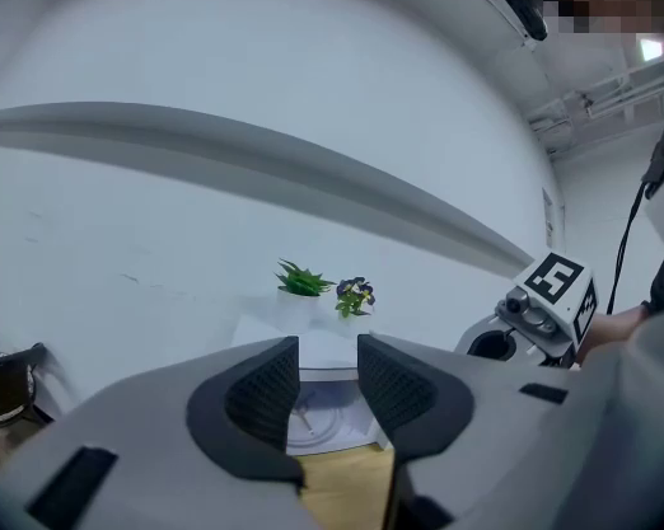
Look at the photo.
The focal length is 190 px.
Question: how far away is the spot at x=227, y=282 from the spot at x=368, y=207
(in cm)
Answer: 56.4 centimetres.

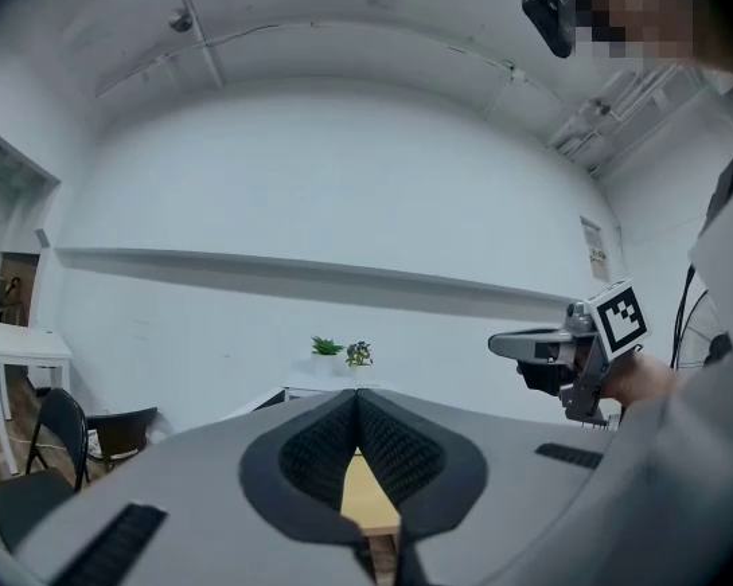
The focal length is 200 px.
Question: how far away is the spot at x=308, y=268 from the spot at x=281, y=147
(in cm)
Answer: 76.1 centimetres.

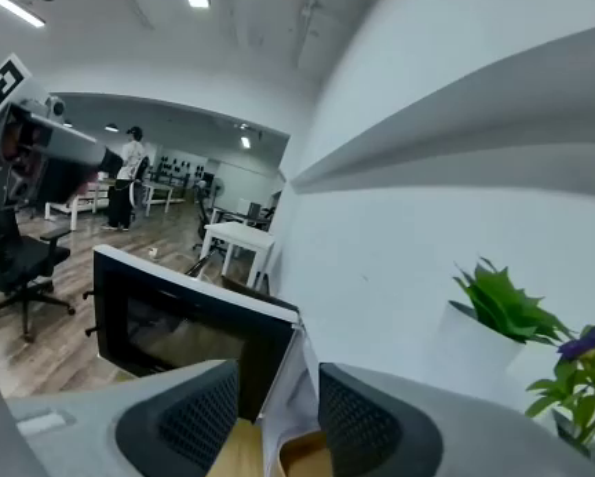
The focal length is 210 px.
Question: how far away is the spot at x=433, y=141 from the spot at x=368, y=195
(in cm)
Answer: 37.1 centimetres.

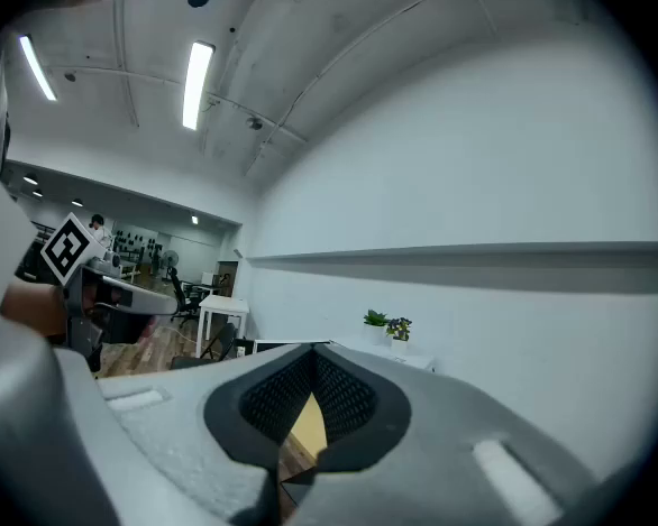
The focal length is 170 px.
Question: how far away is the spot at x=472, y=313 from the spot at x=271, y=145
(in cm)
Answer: 293.1 centimetres.

